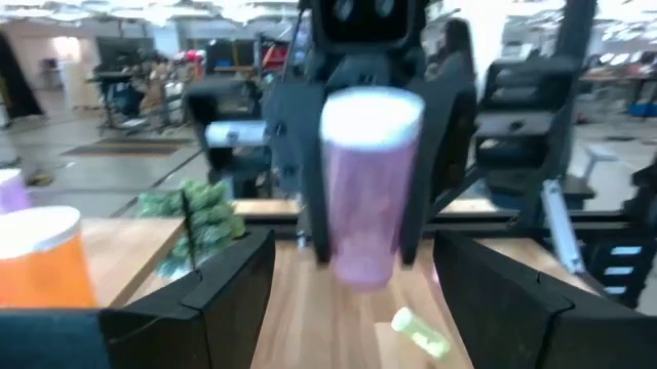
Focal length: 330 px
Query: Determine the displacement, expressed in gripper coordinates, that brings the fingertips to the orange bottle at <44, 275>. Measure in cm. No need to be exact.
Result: 17 centimeters left, 5 centimeters down and 6 centimeters forward
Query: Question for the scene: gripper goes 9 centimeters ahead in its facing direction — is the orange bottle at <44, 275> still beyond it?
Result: no
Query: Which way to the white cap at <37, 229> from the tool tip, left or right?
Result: left
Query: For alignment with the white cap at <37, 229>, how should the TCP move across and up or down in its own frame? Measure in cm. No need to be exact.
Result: 17 centimeters left and 3 centimeters down
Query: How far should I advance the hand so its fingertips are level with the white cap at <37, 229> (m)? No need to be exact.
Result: 0.07 meters
